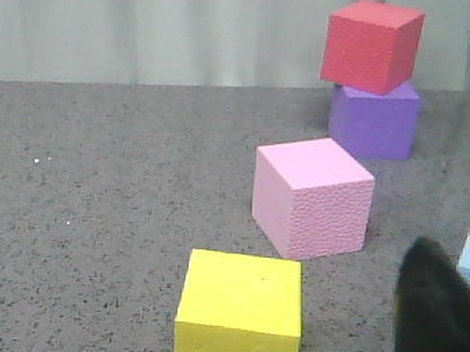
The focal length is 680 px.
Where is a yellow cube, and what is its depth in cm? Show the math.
Pixel: (236, 329)
Edges: (176, 327), (298, 344)
Span in pixels = √((298 - 176)² + (344 - 327)²) = 123 px
True span ≈ 5.9 cm
Depth = focal length · true span / span in pixels = 680 · 5.9 / 123 = 32.6 cm
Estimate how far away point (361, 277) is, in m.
0.46
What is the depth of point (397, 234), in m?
0.50
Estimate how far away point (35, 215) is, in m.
0.52
